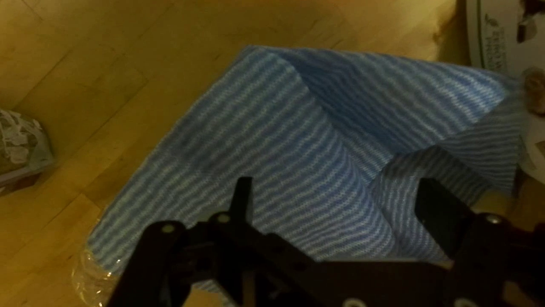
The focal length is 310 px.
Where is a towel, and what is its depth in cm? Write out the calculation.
Position in the image: (256, 136)
Edges: (144, 161), (519, 148)
Span in pixels = √((519 - 144)² + (161 - 148)²) = 375 px
Physical span ≈ 21.5 cm
Depth = focal length × physical span / span in pixels = 310 × 21.5 / 375 = 17.8 cm
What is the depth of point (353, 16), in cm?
21.6
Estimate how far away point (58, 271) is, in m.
0.26
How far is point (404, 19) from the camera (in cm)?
21.9
